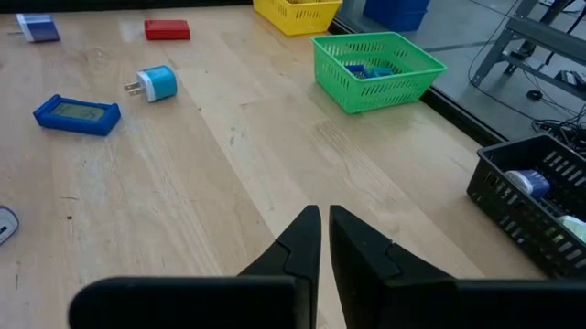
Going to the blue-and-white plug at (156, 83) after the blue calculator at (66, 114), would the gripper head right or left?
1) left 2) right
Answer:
2
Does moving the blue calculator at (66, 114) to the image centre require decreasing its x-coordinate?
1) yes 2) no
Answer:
2
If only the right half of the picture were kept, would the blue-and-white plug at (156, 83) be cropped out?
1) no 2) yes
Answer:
2
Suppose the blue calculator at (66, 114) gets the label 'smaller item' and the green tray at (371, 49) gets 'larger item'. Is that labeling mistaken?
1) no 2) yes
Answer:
1
